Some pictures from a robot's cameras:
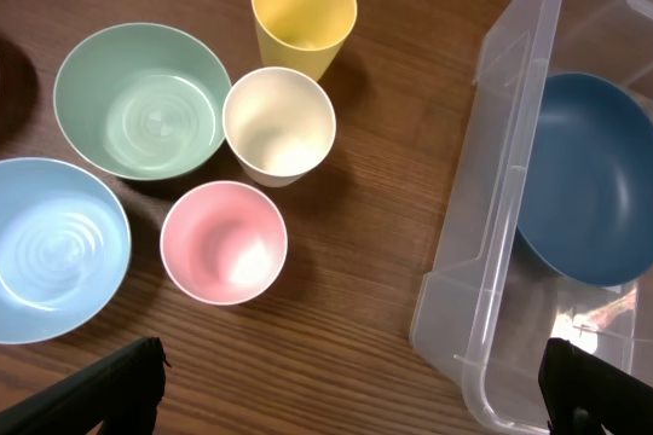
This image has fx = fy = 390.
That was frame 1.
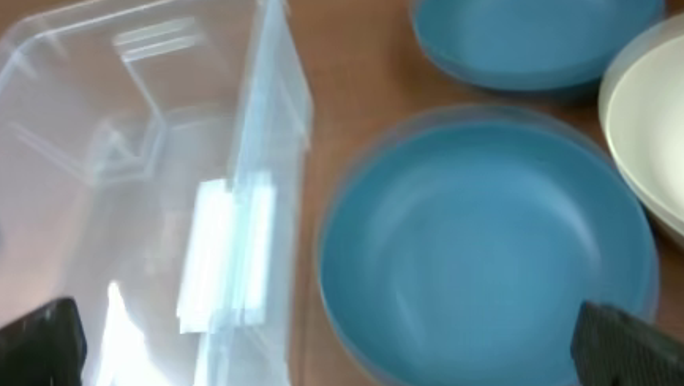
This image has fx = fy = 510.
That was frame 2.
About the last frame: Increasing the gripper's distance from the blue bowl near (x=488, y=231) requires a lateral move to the left.
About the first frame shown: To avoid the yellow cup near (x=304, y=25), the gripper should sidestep right.
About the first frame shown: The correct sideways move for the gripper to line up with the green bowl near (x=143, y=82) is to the left.
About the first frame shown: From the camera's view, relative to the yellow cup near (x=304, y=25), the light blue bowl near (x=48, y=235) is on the left.
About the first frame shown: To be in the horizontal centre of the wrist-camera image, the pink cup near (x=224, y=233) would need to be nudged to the right.
